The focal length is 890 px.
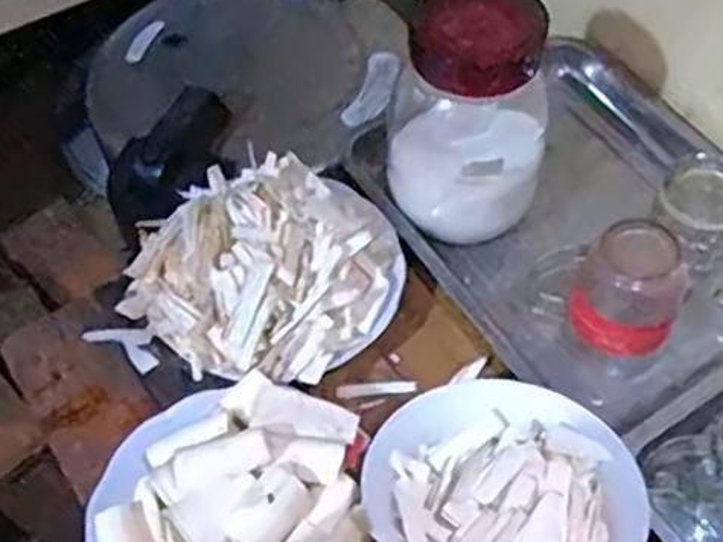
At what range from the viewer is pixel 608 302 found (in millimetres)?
666

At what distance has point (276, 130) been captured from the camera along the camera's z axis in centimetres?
110.0

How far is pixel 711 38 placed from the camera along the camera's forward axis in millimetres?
778

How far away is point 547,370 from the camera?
74.7cm

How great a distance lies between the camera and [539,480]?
1.906 feet

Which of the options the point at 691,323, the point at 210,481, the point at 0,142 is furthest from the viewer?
the point at 0,142

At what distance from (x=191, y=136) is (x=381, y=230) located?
287mm

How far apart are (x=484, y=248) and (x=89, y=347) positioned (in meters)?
0.35

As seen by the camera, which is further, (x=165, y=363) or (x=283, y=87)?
(x=283, y=87)

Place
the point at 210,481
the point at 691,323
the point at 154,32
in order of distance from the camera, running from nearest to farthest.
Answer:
the point at 210,481
the point at 691,323
the point at 154,32

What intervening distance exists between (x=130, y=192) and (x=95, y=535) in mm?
394

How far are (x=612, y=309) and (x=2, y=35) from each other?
0.88 m

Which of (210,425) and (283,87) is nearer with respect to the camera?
(210,425)

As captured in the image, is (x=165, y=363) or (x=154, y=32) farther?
(x=154, y=32)

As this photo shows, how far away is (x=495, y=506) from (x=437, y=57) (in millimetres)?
328

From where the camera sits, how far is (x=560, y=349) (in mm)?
749

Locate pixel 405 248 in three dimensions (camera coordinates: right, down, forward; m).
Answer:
(0.037, -0.018, 0.750)

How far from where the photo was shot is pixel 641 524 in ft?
1.88

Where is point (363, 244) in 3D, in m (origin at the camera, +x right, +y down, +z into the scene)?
(0.001, -0.021, 0.701)

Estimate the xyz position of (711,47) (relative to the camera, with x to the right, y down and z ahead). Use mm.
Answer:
(305, -194, 779)

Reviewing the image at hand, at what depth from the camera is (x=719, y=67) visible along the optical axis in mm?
774

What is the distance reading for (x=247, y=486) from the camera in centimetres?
60.5

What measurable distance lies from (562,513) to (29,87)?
1006mm
